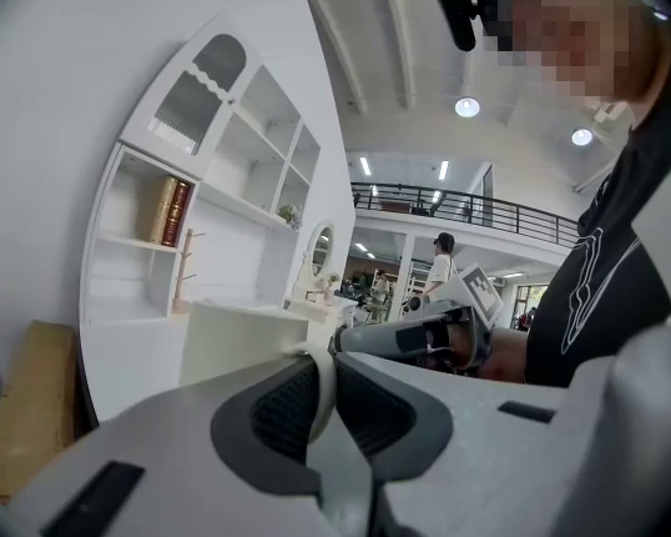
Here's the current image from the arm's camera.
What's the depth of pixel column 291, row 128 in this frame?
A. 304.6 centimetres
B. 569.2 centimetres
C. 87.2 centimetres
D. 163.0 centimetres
C
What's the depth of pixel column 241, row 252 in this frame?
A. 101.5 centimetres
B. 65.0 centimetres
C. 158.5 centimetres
A
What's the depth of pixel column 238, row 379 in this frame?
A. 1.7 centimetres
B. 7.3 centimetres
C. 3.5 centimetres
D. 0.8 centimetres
B
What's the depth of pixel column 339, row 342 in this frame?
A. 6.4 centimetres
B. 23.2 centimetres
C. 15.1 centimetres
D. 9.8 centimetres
C
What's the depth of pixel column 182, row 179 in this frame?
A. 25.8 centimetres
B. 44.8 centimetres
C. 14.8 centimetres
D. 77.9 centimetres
B
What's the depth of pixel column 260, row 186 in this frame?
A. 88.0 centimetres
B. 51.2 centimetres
A
